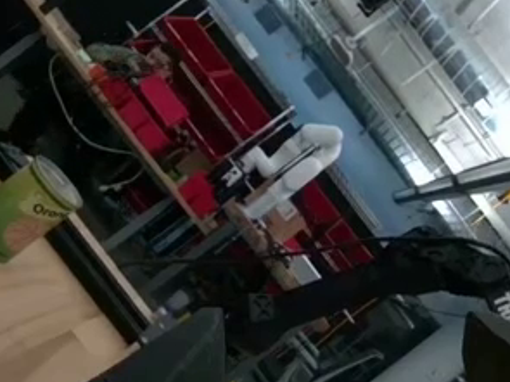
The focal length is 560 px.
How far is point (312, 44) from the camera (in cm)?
483.3
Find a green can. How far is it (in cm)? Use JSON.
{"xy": [30, 203], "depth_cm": 56.5}
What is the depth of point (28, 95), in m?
3.315
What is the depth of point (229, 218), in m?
2.987
